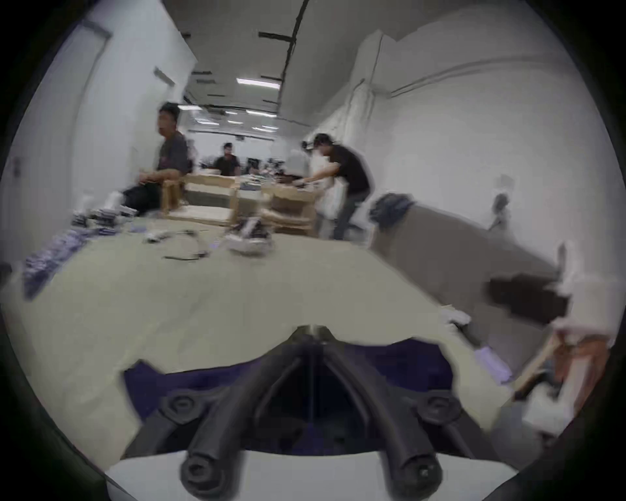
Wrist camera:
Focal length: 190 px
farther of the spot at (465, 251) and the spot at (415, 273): The spot at (415, 273).
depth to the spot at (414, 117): 230 centimeters.
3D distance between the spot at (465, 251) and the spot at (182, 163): 175 centimeters.
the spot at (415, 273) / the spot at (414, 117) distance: 307 centimeters.
